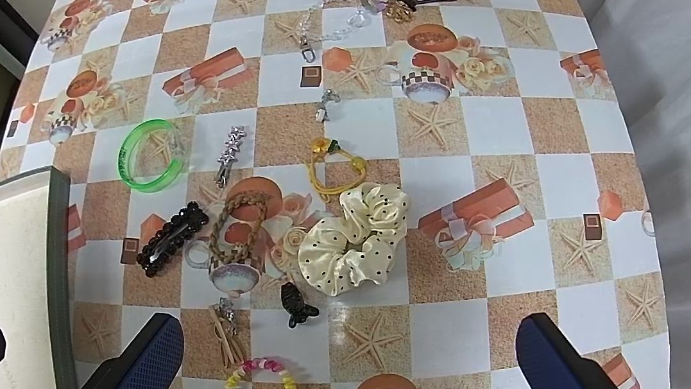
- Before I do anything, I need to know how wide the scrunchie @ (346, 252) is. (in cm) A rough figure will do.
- Roughly 7 cm.
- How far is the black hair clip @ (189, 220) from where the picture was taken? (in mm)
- Around 338 mm.
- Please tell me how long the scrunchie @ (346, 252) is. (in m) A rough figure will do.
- Estimated 0.10 m.
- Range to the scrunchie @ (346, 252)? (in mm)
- That's 314 mm.
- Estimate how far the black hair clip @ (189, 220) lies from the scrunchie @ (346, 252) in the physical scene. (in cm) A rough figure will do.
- It's about 15 cm.
